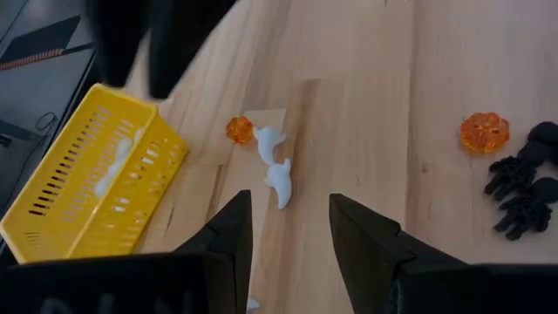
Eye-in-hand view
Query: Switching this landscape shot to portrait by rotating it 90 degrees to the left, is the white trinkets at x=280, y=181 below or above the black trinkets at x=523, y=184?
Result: below
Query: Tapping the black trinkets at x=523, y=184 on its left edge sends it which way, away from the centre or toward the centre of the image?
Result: away from the centre
